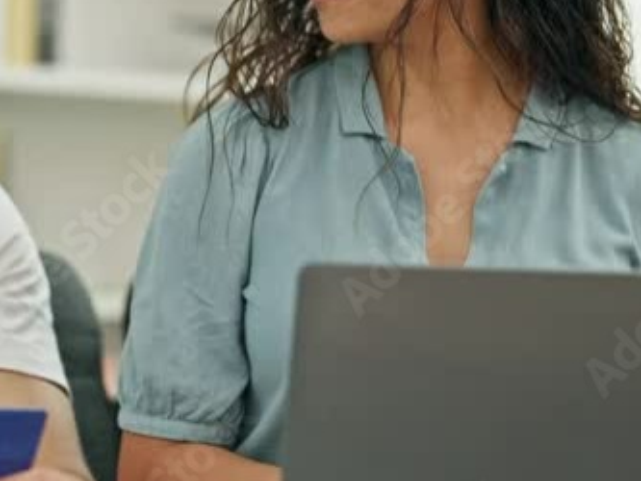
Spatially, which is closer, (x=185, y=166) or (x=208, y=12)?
(x=185, y=166)

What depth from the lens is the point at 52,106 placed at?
3.29 m

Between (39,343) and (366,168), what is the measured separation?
315mm

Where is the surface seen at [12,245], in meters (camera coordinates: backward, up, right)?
(-1.75, 0.00, -0.26)

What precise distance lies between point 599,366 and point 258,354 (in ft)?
1.26

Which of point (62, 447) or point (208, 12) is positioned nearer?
point (62, 447)

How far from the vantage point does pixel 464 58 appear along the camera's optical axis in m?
1.79

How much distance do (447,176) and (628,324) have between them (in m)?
0.43

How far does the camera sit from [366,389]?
1322mm

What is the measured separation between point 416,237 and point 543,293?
39 centimetres

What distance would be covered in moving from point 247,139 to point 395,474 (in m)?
0.45

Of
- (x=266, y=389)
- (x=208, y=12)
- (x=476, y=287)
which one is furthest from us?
(x=208, y=12)

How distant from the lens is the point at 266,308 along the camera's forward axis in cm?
165

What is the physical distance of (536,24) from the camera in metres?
1.78

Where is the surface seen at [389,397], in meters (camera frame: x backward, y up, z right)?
(-1.33, -0.10, 0.04)

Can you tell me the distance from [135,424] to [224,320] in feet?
0.36

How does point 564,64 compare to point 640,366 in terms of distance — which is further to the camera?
point 564,64

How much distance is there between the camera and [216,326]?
1654mm

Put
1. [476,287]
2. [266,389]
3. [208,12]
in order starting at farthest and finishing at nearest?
[208,12]
[266,389]
[476,287]

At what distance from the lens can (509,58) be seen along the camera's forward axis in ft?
5.88

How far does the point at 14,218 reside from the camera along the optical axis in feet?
5.79

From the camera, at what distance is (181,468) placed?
162 cm

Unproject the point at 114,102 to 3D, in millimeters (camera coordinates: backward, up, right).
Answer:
(-3332, 224, -336)
